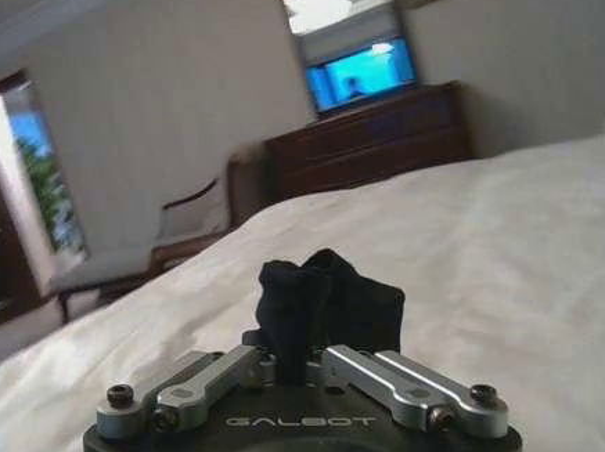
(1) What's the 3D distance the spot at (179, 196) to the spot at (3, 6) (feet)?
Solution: 6.4
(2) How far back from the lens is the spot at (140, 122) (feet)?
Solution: 13.6
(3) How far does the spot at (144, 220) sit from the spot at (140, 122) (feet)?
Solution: 2.6
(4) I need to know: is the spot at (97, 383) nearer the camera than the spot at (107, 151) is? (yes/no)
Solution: Yes.
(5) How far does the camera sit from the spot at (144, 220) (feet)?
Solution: 14.2
